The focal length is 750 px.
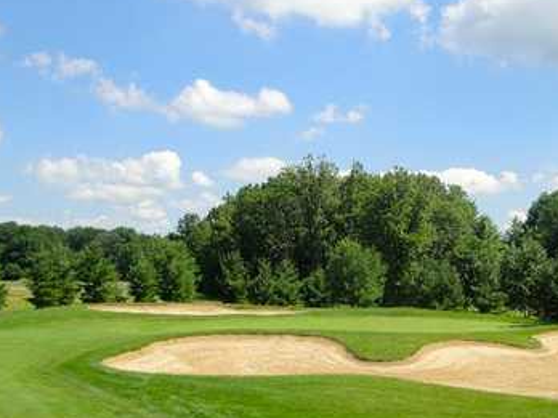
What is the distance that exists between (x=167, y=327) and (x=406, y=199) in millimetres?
38786

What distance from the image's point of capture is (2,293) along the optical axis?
5981 cm

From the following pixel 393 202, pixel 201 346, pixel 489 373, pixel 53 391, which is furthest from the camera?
pixel 393 202

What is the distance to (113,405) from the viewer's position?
16392 mm

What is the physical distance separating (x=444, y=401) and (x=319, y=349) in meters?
9.62

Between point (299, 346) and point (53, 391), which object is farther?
point (299, 346)

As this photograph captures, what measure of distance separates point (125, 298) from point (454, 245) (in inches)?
1181

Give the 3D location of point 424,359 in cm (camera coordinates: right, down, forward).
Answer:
(471, 490, 2411)

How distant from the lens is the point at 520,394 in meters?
18.1

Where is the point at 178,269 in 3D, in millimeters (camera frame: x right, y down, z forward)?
(-9081, 5570, 69840)

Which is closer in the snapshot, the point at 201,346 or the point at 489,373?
the point at 489,373

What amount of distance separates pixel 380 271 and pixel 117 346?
123ft

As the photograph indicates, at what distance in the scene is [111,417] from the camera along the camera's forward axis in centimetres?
1515

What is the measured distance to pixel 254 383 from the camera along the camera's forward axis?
61.3 ft

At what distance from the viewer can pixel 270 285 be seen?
6328 centimetres

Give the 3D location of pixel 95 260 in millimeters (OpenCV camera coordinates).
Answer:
(-15789, 4444, 66805)

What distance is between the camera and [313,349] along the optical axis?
25.4m

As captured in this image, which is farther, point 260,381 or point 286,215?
point 286,215

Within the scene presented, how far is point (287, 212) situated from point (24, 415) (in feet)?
196

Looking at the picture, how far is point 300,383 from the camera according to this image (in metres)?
18.2

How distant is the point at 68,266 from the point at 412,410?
5404cm

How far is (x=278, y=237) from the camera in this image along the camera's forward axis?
243ft

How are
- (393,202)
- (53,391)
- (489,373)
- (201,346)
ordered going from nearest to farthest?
(53,391), (489,373), (201,346), (393,202)
